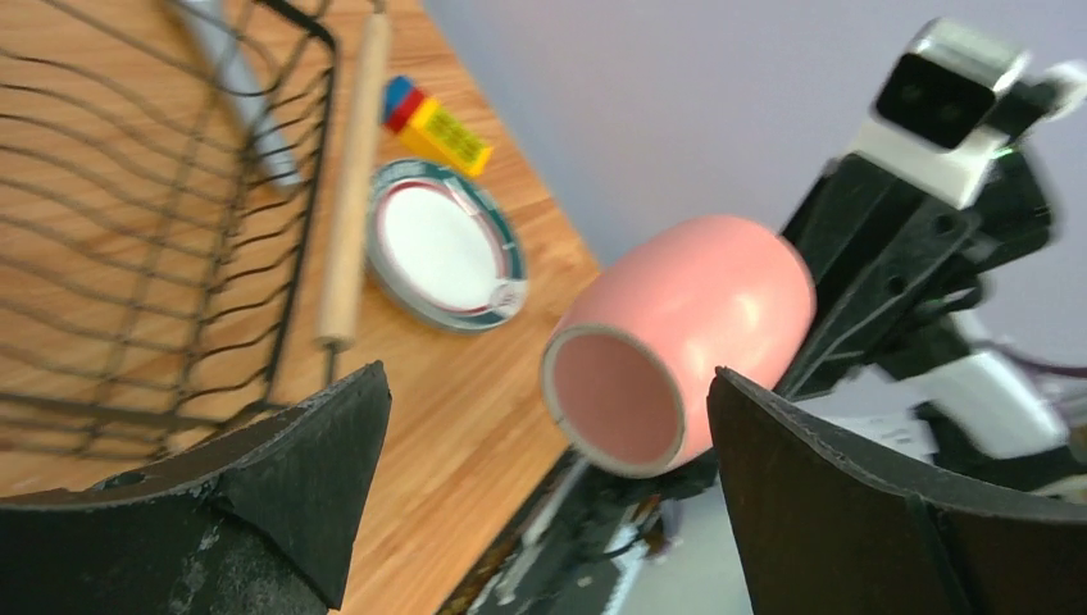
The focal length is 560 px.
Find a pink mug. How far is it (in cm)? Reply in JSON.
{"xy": [700, 304], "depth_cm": 18.4}
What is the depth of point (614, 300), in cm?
18.5
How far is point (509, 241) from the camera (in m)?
0.648
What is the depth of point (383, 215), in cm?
53.8
